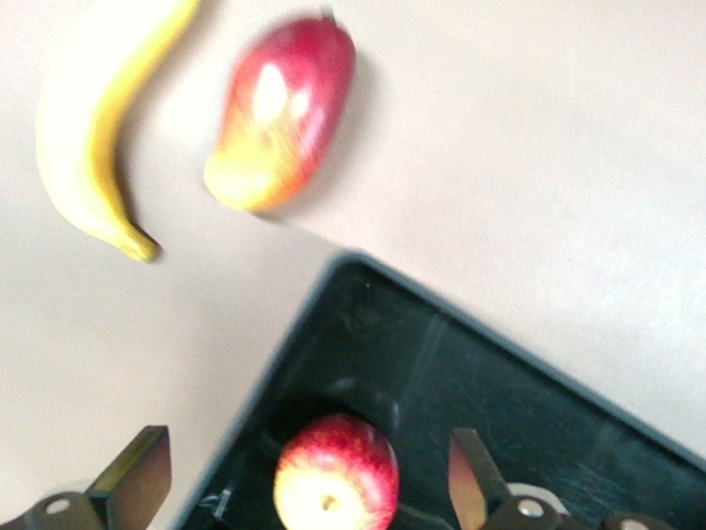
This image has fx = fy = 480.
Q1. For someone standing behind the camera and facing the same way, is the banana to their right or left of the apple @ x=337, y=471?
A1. left

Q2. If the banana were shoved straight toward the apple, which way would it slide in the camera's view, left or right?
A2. right

